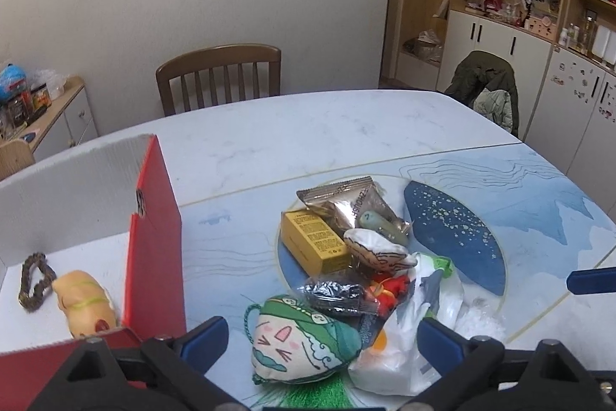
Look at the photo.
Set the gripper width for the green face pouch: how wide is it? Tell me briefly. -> About 7.1 cm.
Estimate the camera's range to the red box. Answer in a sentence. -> I'd say 20.0 cm.
